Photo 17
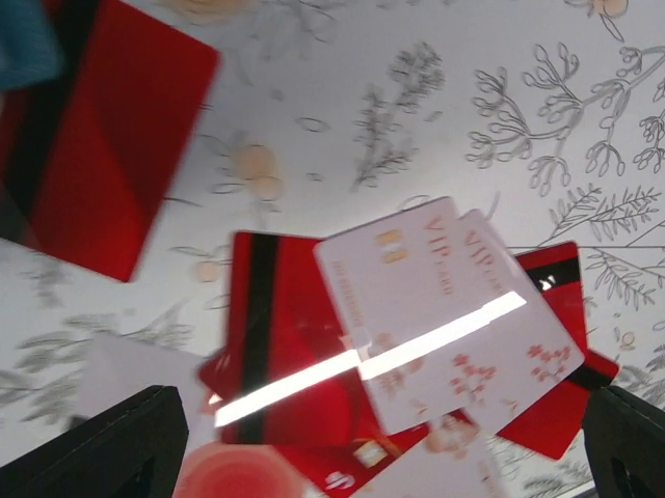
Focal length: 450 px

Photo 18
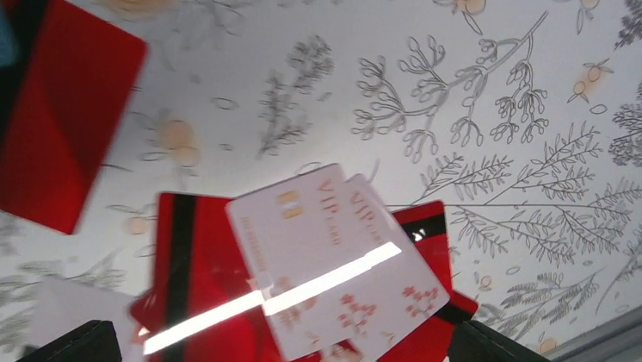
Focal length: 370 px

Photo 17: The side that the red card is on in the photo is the left.
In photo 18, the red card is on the left.
